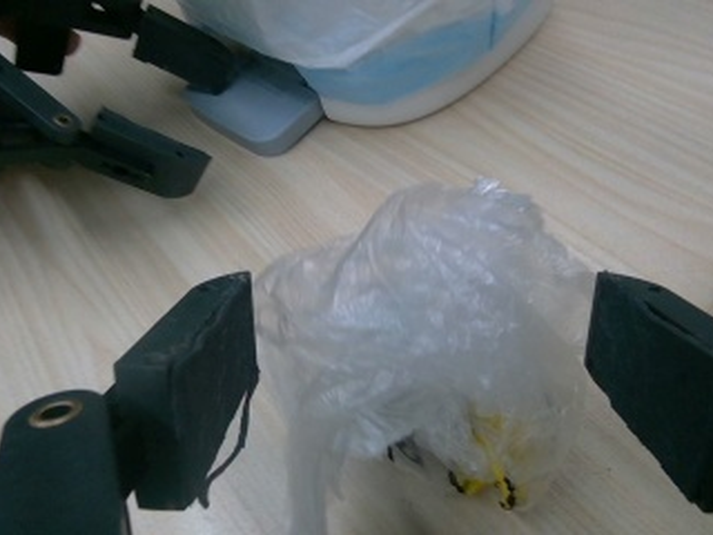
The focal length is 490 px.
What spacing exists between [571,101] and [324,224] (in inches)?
5.23

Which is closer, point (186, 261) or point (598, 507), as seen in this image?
point (598, 507)

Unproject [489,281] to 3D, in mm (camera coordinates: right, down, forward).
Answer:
(26, 3, 95)

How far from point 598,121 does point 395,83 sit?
3.80 inches

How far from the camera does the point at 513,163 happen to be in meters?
0.20

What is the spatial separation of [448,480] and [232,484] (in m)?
0.06

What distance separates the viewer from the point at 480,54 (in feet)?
0.64

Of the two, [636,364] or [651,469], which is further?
[651,469]

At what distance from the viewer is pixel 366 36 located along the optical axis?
0.17m

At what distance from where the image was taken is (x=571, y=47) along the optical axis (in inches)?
9.67

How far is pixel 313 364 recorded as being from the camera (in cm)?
10.6

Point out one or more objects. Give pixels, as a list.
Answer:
- crumpled clear plastic wad (431, 302)

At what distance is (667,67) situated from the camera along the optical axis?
0.757ft

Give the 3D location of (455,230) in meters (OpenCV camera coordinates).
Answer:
(0.021, -0.008, 0.101)

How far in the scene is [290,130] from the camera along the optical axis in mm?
217

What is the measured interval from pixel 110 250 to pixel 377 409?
0.497 feet

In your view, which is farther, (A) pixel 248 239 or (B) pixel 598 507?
(A) pixel 248 239

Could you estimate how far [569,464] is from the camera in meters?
0.14
